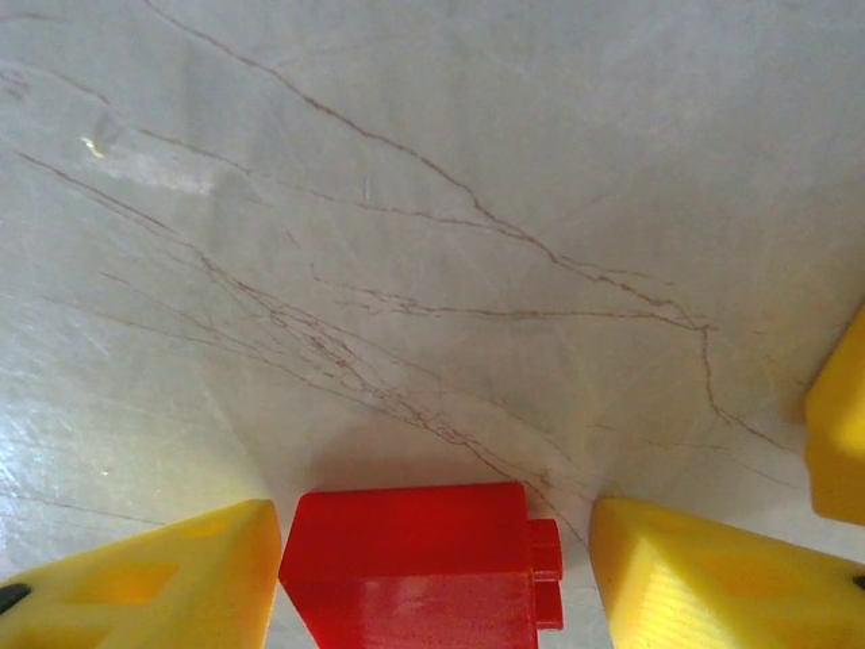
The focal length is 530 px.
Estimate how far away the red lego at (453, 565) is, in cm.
8.1
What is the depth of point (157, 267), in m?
0.066
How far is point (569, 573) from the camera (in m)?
0.102
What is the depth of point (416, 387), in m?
0.076
